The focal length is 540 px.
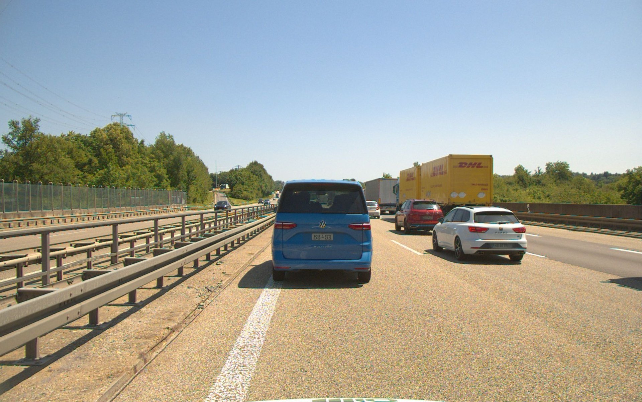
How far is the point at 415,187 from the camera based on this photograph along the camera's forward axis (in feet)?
130

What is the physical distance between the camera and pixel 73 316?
4.64 meters

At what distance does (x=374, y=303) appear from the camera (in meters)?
8.10

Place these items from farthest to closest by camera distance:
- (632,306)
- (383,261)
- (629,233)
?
(629,233)
(383,261)
(632,306)

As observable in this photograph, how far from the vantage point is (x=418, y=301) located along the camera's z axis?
27.4ft

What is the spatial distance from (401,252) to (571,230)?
59.2ft

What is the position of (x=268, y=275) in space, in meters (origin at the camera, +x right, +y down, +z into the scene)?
(-1.20, 1.54, 11.19)

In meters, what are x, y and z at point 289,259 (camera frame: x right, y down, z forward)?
(-0.65, 1.04, 9.61)

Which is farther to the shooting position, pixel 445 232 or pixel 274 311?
pixel 445 232

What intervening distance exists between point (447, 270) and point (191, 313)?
6.74 metres

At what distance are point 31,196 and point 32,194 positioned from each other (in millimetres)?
182

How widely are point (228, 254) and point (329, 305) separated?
7.15 meters

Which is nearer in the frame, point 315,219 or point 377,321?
point 377,321

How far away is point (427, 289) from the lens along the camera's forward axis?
9.43 metres

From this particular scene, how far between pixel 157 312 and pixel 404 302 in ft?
11.7

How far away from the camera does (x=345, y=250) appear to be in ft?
31.4

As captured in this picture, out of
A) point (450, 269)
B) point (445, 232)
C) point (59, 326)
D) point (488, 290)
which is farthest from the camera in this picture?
point (445, 232)

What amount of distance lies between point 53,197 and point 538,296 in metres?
50.6

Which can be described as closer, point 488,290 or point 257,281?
point 488,290

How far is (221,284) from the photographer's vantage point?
948 cm

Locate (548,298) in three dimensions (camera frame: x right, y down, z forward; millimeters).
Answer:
(3587, 1552, 8712)

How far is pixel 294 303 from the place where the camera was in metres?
8.05

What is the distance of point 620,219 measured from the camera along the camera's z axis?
27.3m
